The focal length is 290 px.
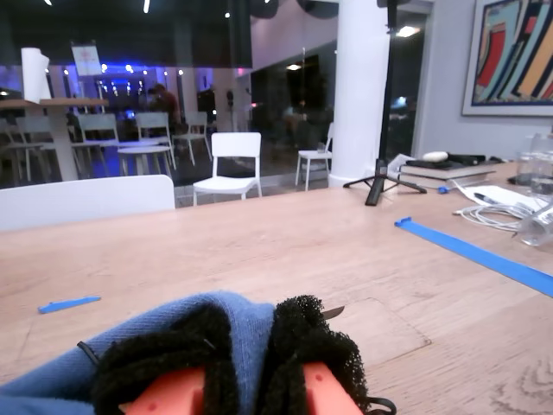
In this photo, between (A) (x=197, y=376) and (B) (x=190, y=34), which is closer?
(A) (x=197, y=376)

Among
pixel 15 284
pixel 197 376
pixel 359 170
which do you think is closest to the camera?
pixel 197 376

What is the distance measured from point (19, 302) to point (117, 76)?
334.2cm

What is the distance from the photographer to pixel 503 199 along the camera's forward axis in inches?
28.06

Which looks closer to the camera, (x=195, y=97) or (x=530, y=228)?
(x=530, y=228)

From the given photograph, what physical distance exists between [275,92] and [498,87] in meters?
2.70

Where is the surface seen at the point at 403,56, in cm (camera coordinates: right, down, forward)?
(225.7, -223.6, 436.1)

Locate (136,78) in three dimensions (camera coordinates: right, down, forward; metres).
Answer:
(-1.265, -1.410, 3.218)

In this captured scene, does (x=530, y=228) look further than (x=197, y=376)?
Yes

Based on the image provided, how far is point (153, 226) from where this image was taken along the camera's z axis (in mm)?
666

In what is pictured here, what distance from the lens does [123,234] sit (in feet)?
2.03

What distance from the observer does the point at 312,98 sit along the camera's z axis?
405.9 cm

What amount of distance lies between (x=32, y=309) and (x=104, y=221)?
1.136ft

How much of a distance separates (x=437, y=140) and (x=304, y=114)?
82.28 inches

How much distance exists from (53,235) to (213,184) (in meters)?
1.84

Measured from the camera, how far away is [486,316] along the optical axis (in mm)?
338

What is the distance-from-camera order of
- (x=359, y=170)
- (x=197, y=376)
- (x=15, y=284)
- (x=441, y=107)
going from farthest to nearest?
(x=441, y=107) > (x=359, y=170) > (x=15, y=284) > (x=197, y=376)

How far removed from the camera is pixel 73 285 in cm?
43.2

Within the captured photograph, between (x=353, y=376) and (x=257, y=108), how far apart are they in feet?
13.13

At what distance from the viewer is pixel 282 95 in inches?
154.33

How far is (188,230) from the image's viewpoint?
631mm

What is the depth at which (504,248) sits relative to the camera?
1.619 ft

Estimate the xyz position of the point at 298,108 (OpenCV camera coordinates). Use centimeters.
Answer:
(63.9, -136.1, 404.8)
